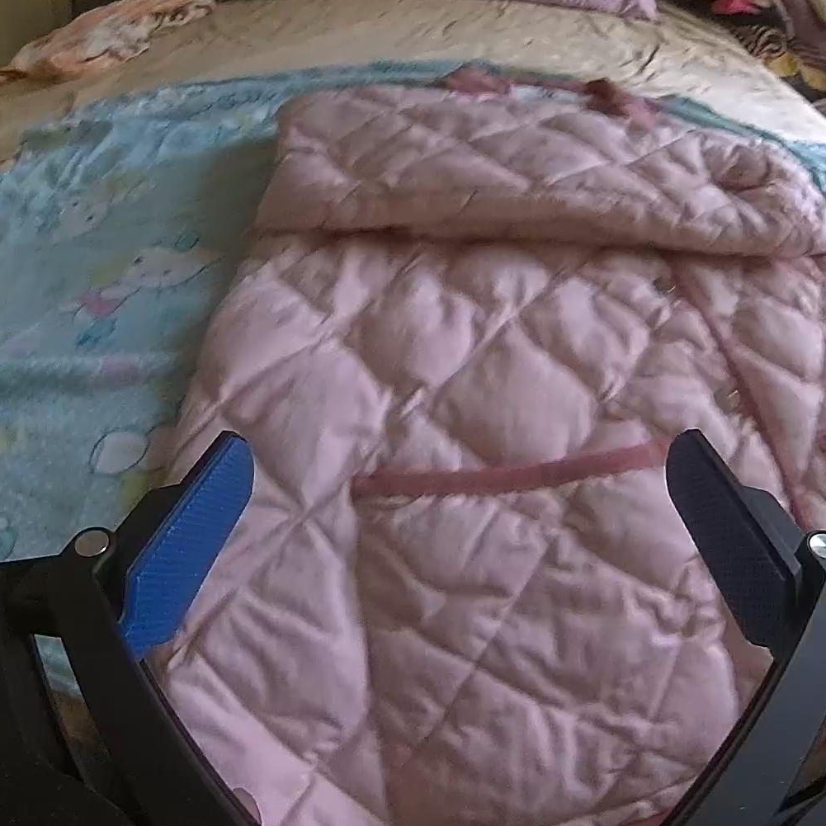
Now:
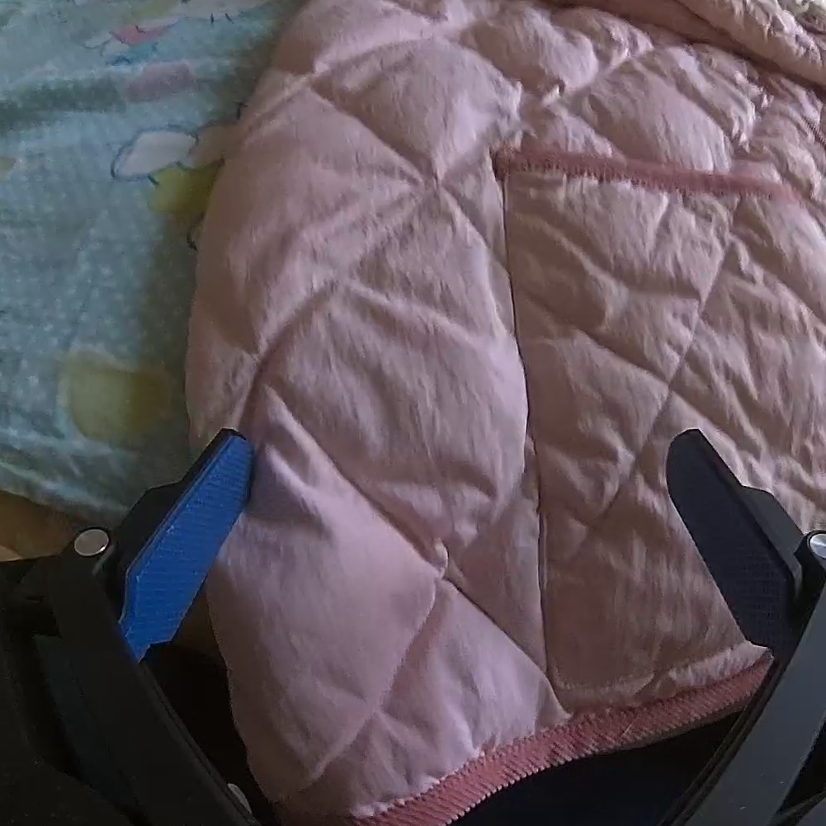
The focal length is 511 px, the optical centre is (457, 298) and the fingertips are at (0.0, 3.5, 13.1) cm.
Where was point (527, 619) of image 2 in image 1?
[374, 798]
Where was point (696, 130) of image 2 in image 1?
[551, 410]
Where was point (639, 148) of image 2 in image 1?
[486, 448]
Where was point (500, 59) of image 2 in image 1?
[375, 361]
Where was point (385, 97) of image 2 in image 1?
[269, 430]
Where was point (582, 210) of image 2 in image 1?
[412, 533]
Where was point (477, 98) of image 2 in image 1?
[341, 425]
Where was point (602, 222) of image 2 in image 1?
[426, 543]
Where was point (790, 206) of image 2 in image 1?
[640, 473]
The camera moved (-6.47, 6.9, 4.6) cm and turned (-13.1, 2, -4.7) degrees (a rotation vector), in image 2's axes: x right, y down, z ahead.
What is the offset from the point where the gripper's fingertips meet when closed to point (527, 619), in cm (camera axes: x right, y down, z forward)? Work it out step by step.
Same point in image 1: (374, 798)
Lens distortion: too large to triangulate
Estimated depth: about 10.0 cm
Right of the camera: about 1.6 cm
Down from the camera: about 7.4 cm
From the fingertips = (right, down, depth) - fingertips = (1.6, 7.4, 10.0) - (0.0, 3.5, 13.1) = (1.6, 3.9, -3.1) cm
Is that point where the fingertips would close? no
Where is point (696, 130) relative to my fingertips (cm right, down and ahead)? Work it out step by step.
Same point in image 1: (551, 410)
Lens distortion: too large to triangulate
Estimated depth: about 18.4 cm
Right of the camera: about 9.8 cm
Down from the camera: about -6.9 cm
From the fingertips = (right, down, depth) - fingertips = (9.8, -6.9, 18.4) - (0.0, 3.5, 13.1) = (9.8, -10.4, 5.3) cm
Is that point where the fingertips would close? no
